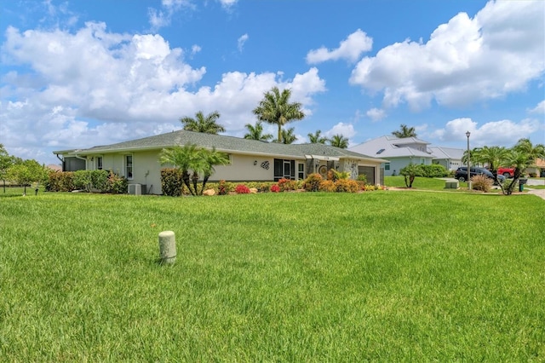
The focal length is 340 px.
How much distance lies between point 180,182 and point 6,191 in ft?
46.2

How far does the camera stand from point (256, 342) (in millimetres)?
3082

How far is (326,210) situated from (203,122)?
3612 cm

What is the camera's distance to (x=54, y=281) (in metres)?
4.26

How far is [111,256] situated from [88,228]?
2.09 metres

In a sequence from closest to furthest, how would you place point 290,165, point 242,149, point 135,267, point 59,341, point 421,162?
point 59,341
point 135,267
point 242,149
point 290,165
point 421,162

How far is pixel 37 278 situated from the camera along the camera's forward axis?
4320mm

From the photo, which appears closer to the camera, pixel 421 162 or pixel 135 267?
pixel 135 267

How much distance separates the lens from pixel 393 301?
414 centimetres

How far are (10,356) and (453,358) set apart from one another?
144 inches

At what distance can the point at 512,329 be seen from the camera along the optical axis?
3.44m

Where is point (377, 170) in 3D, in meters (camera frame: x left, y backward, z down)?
(-10.76, -34.88, -1.09)

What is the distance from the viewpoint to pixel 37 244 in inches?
218

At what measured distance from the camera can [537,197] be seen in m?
18.8

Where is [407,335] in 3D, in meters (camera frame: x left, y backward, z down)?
(-1.30, -3.29, 1.48)

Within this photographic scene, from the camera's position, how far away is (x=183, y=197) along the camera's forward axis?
1652 centimetres

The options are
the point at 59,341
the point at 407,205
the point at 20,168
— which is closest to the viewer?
the point at 59,341

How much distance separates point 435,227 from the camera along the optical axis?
367 inches

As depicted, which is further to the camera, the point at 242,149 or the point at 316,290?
the point at 242,149

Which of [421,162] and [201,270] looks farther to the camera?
[421,162]

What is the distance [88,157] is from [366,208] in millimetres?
20816

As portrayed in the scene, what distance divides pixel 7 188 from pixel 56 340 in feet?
100

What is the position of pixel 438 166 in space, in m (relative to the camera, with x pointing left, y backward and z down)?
(-22.36, -46.03, -2.01)
